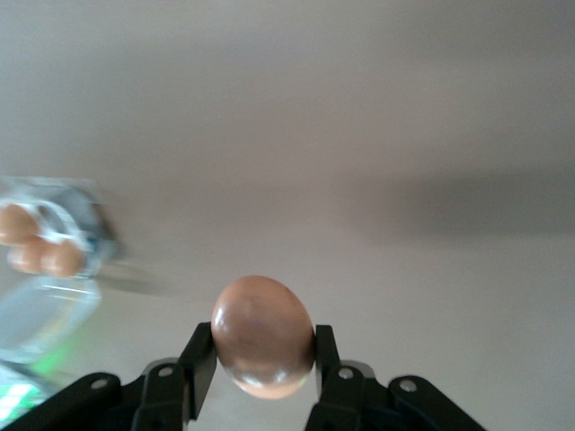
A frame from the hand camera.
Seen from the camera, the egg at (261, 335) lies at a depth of 14 cm.
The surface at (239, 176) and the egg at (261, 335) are 17 cm apart.
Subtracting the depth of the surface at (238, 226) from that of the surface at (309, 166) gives -6 cm.
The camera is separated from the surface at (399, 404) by 10 cm.
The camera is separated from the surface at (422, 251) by 28 cm.
